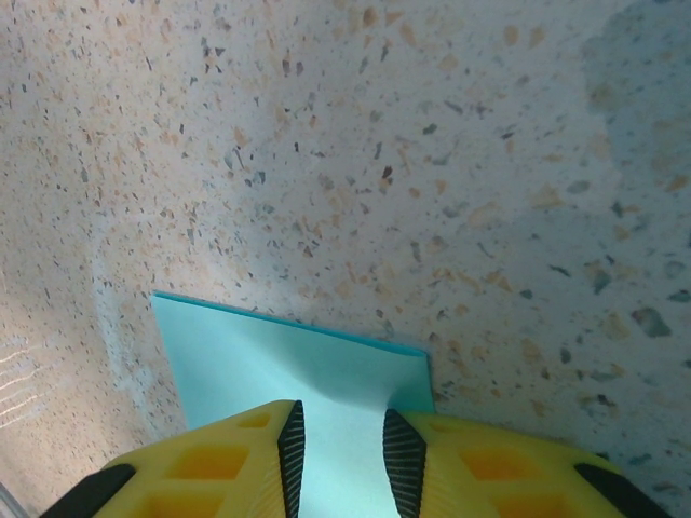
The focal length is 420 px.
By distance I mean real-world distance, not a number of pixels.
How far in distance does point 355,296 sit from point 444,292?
1.9 cm

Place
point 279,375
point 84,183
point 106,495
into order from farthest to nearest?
point 84,183 > point 279,375 > point 106,495

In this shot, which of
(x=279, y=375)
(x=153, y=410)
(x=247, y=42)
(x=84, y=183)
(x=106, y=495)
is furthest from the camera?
(x=153, y=410)

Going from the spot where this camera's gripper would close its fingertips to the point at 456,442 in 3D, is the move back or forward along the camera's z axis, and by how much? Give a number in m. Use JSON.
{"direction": "back", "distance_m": 0.024}

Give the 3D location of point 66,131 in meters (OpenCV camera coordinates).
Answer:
(-0.090, -0.042, 0.134)

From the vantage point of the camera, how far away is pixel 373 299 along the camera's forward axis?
0.275 feet

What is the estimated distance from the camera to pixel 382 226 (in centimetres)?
7.7

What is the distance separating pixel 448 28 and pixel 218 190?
0.062 metres

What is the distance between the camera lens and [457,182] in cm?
6.7

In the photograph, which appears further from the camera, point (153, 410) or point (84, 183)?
point (153, 410)

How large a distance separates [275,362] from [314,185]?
0.049m

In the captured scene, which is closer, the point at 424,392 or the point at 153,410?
the point at 424,392

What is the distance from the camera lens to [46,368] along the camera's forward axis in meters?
0.229

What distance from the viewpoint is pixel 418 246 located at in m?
0.074

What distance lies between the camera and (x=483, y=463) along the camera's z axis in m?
0.069

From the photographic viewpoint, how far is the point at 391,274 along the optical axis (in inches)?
3.12

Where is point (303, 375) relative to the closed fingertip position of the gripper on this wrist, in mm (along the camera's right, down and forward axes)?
(-12, -7, 11)

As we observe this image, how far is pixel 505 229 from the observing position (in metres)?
0.065

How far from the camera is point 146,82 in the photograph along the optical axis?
103 mm

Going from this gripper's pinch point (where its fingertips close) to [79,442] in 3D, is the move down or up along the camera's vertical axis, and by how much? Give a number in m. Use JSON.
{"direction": "down", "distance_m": 0.068}

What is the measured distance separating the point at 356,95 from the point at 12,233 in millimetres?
198

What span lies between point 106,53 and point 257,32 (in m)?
0.055

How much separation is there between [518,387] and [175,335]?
0.104 m

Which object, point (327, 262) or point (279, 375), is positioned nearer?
point (327, 262)

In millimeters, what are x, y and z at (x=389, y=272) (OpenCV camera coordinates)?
(8, 2, 80)

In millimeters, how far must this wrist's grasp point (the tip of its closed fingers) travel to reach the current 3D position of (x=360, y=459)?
16

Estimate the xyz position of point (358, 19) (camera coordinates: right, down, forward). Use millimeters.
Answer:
(2, -39, 67)
